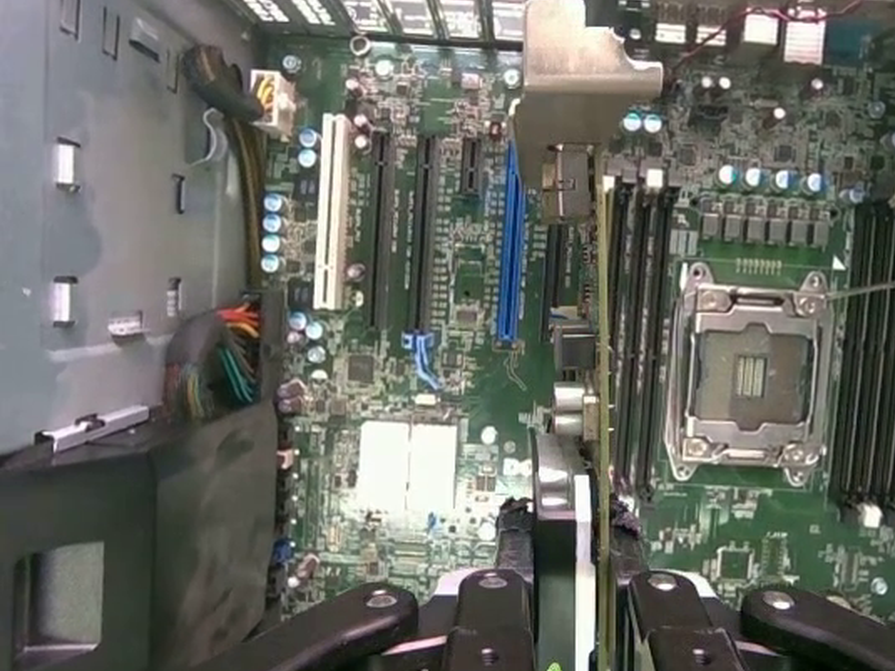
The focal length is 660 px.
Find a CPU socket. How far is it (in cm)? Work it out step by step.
Position in the image: (751, 368)
Opposite edges: (742, 465), (754, 288)
Span in the image = sqrt((754 - 742)**2 + (465 - 288)**2) = 177 px
True span ~ 8.4 cm
Distance from the camera = focal length * true span / span in the image = 660 * 8.4 / 177 = 31.3 cm
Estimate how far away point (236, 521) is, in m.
0.25
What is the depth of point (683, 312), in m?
0.31
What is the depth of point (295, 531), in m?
0.31
